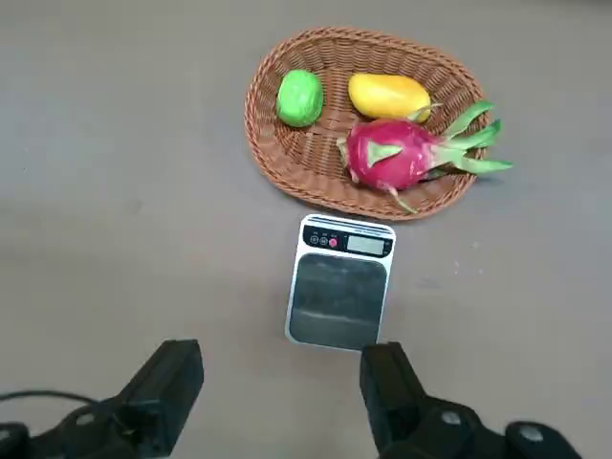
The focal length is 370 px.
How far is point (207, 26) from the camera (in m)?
0.573
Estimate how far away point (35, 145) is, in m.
0.594
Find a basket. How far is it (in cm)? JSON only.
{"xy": [298, 158], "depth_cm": 57.8}
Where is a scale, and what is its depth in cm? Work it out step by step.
Position in the image: (345, 255)
Edges: (329, 346), (349, 219)
Apparent span = sqrt((349 - 329)^2 + (346 - 219)^2) = 129 px
Physical span ≈ 20.1 cm
Distance from the camera = focal length * physical span / apparent span = 370 * 20.1 / 129 = 57.7 cm
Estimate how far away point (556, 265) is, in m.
0.585
